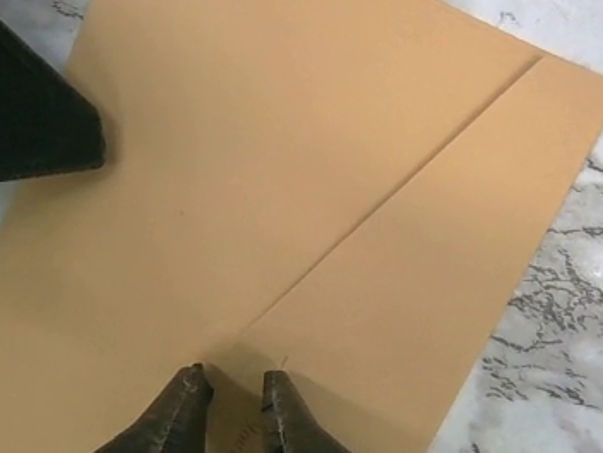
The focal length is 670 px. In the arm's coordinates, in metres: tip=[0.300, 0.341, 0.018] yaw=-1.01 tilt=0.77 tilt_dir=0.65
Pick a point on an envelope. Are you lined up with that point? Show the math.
Envelope: pixel (345, 162)
Where the gripper would land if it went straight down: (237, 382)
Error right in the picture ≈ 0.025 m
Error up in the picture ≈ 0.049 m
Picture right, in the arm's axes = (cos(yaw), sin(yaw)) = (cos(-1.01), sin(-1.01)) = (0.532, -0.847)
Picture up, in the arm's axes = (-sin(yaw), cos(yaw)) = (0.847, 0.532)
Move = error right × picture right + error up × picture up = 0.025 × (0.532, -0.847) + 0.049 × (0.847, 0.532) = (0.055, 0.005) m
New position = tip + move = (0.300, 0.341) + (0.055, 0.005) = (0.355, 0.346) m
Length of the move = √(0.055² + 0.005²) = 0.055 m
Lined up (within 0.02 m)? 0.055 ≥ 0.02, so no
